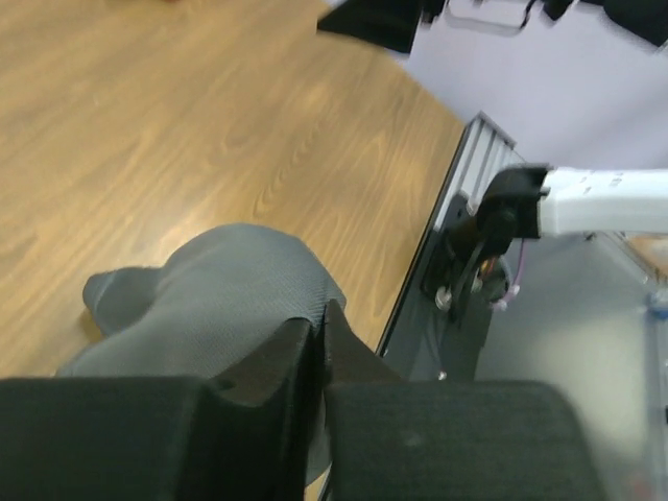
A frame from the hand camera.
Question: Guess how far the surface at (37,272) is from the lens. [inches]
Answer: Depth: 12.4 inches.

Question: Tell me if the surface at (156,395) is nearer to the camera than 3 inches.
Answer: Yes

Question: How far away from the viewer does the surface at (623,379) sit? [inches]
Answer: Approximately 25.2 inches.

Question: Find the depth of the surface at (579,362). [inches]
Answer: Close to 23.8 inches.

Question: How far off is the surface at (125,190) from whoever took this picture? [inches]
Answer: Depth: 14.8 inches.

Question: Compute the depth of the surface at (343,224) in camera coordinates. [inches]
Answer: I'd say 19.2 inches.

Question: Estimate the camera's range to the surface at (39,205). [inches]
Answer: Close to 13.2 inches.

